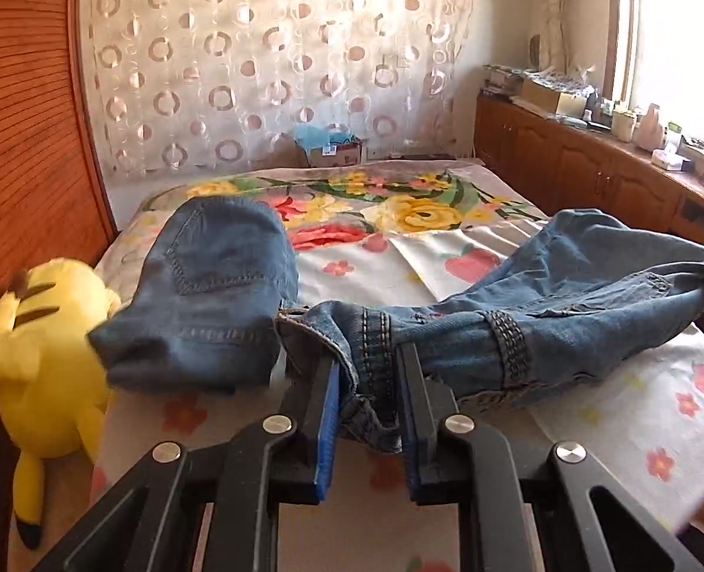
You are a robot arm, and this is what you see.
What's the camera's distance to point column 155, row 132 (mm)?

1732

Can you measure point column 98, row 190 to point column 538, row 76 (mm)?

2185

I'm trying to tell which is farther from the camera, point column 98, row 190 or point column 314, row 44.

point column 314, row 44

